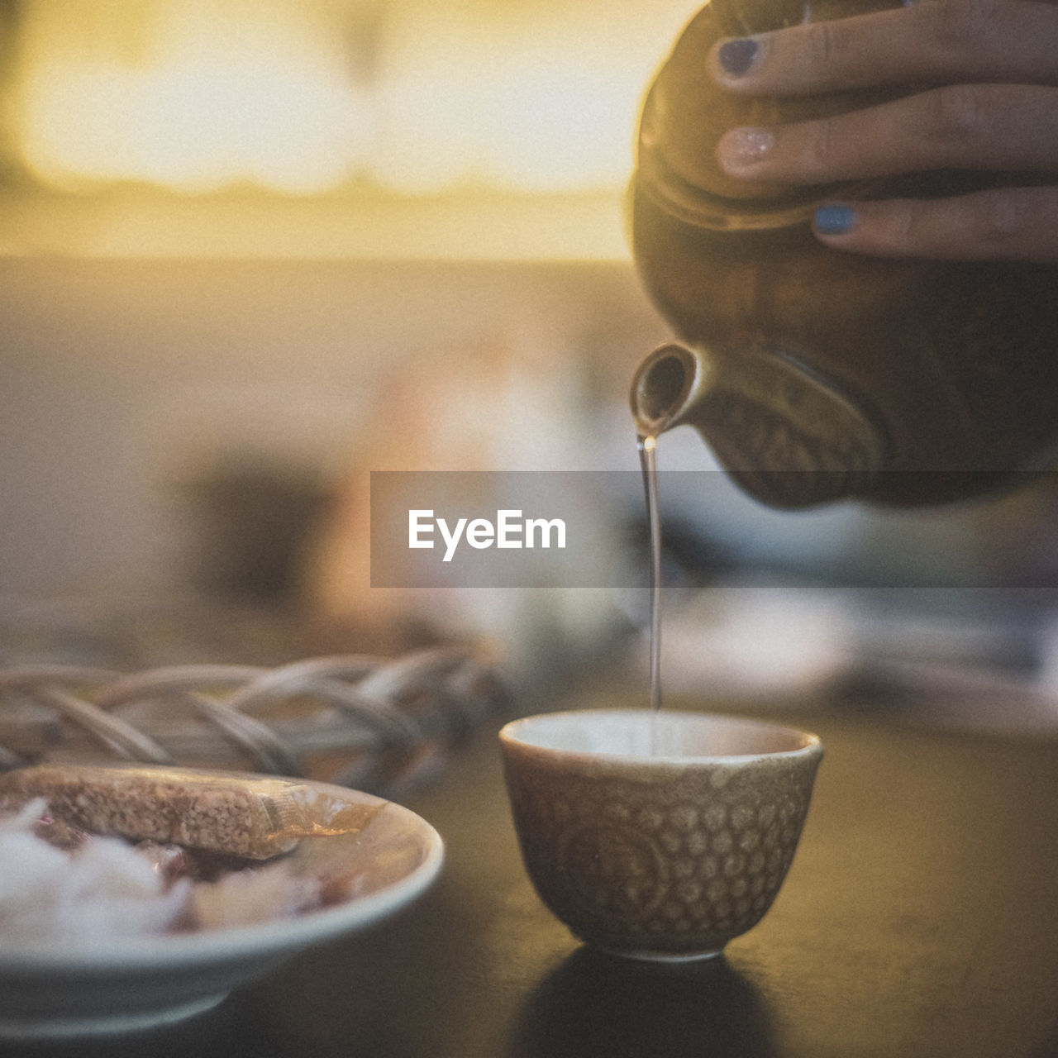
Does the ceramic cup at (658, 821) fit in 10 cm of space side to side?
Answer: yes
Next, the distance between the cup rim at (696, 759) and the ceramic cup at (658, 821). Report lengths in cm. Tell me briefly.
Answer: Around 1.6 cm, point to point.
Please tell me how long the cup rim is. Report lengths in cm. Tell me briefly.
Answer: It measures roughly 7.4 cm.
